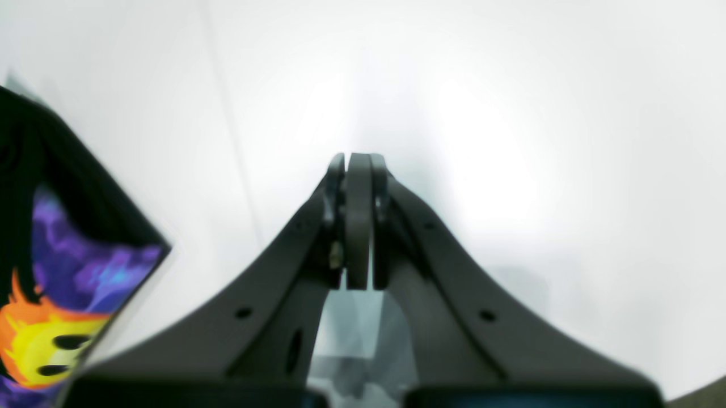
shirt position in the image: (62, 284)
